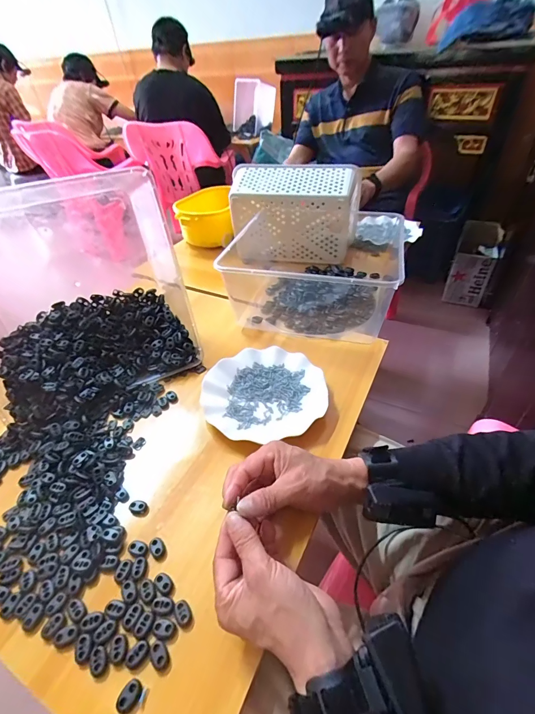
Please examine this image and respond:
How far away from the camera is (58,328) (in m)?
0.562

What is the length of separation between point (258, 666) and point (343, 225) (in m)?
0.758

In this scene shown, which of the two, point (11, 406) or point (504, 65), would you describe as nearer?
point (11, 406)

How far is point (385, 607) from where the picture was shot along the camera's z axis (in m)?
0.415

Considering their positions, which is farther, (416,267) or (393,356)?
(416,267)

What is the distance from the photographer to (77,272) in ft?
1.914

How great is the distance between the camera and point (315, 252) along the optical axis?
0.840m

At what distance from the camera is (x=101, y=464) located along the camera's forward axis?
445 millimetres

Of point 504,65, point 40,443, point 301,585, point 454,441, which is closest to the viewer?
point 301,585

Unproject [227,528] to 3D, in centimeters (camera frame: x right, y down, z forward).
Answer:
(-3.8, 16.3, 32.8)

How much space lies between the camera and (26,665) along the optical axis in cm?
30.9

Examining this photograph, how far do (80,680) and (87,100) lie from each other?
2832 millimetres

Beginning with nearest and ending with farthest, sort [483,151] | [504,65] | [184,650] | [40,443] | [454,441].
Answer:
[184,650], [454,441], [40,443], [504,65], [483,151]

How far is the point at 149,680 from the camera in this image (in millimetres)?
299

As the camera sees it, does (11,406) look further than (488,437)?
Yes

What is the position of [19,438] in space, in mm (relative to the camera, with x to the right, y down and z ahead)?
(-351, 116, 489)

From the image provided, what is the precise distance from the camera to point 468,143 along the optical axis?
56.77 inches

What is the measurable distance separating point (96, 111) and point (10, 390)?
98.17 inches

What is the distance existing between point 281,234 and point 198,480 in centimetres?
60.3

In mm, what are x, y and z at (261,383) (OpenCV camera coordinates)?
(-9, 41, 543)

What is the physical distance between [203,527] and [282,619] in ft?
0.526

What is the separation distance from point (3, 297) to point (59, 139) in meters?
1.539

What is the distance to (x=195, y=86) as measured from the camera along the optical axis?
164.3 cm
